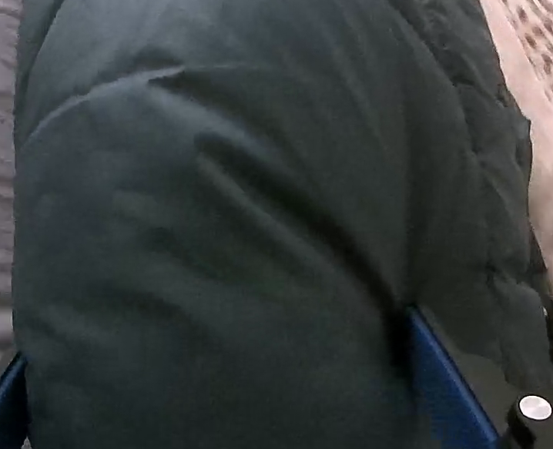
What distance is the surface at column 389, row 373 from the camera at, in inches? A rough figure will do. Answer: It's about 4 in away.
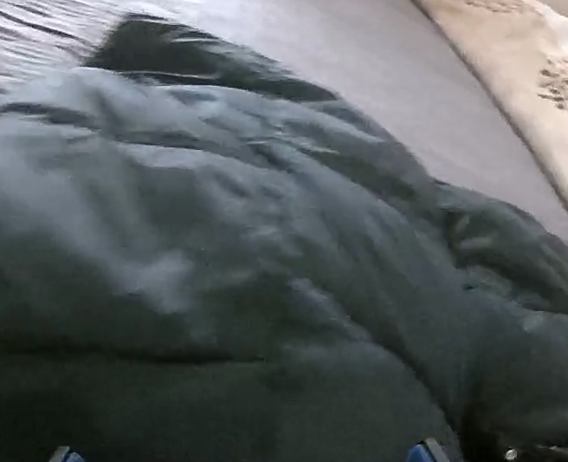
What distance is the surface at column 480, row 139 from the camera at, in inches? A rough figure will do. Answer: It's about 33 in away.
